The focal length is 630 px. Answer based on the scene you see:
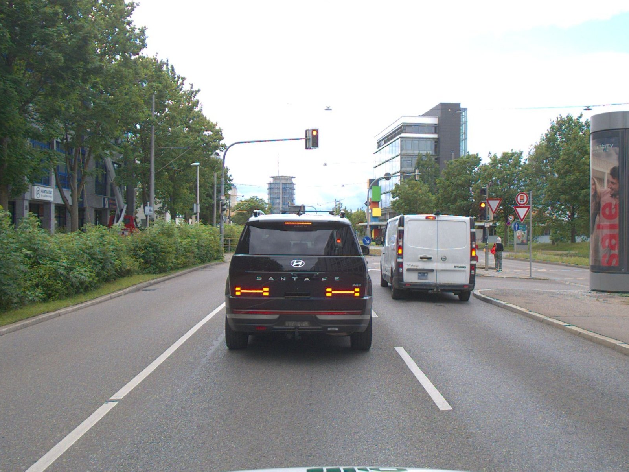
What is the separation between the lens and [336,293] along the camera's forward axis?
734 cm

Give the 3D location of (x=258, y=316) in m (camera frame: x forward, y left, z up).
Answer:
(7.28, 0.64, -0.88)

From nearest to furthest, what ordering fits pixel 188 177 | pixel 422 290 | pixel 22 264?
pixel 22 264 < pixel 422 290 < pixel 188 177

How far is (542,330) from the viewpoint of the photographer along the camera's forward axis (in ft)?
34.3

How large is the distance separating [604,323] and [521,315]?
1.87 meters

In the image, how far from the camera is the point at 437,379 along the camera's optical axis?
268 inches

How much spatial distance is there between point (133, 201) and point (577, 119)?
151 ft

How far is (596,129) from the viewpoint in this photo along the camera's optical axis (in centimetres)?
1799

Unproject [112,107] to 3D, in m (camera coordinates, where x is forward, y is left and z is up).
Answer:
(29.78, 9.43, 5.73)

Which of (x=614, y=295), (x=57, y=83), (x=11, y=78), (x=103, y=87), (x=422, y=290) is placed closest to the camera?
(x=422, y=290)

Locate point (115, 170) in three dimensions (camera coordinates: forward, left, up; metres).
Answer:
(47.18, 14.73, 4.63)

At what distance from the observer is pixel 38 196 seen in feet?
119

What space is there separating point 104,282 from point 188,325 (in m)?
7.76

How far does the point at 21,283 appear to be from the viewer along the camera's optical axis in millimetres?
11919

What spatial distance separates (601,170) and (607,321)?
840 centimetres

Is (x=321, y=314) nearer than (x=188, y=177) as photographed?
Yes

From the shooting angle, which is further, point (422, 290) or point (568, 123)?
point (568, 123)

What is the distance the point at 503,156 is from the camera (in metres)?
63.9

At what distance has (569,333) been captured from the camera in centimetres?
999

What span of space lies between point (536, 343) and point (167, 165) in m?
41.1

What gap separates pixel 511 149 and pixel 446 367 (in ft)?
201

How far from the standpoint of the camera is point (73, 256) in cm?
1492

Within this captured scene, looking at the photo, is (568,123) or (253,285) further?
(568,123)
